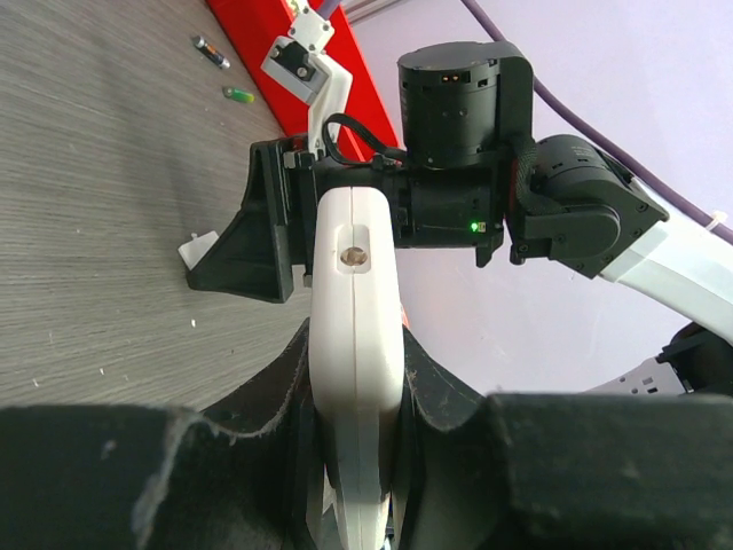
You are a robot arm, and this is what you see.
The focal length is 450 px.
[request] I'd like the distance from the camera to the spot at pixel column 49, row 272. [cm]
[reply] 22.3cm
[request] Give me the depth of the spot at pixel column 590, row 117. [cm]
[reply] 74.2cm
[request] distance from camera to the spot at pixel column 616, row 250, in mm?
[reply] 269mm
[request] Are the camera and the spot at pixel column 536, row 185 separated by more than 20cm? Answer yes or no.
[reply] Yes
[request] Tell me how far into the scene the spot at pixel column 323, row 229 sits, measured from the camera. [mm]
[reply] 99mm
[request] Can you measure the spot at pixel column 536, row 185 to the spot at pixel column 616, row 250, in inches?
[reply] 2.5in
